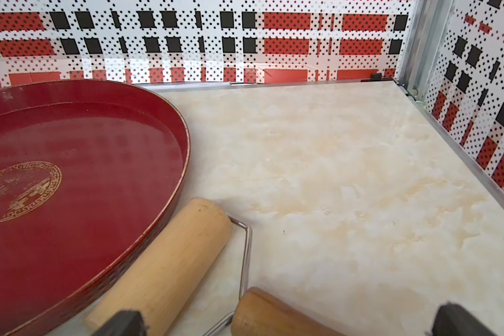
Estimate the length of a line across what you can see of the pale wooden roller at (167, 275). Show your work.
True size ≈ 3.9 cm
Opposite edges: (139, 256), (192, 292)
Size in the image = sqrt((192 - 139)^2 + (292 - 256)^2) = 64 px
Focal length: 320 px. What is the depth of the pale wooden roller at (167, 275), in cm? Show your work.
Depth = focal length * true size / size in the image = 320 * 3.9 / 64 = 19.5 cm
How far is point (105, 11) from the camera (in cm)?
42.3
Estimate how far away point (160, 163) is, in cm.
31.2
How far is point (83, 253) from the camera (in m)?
0.234
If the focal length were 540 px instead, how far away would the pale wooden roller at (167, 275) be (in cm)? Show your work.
Depth = focal length * true size / size in the image = 540 * 3.9 / 64 = 32.9 cm
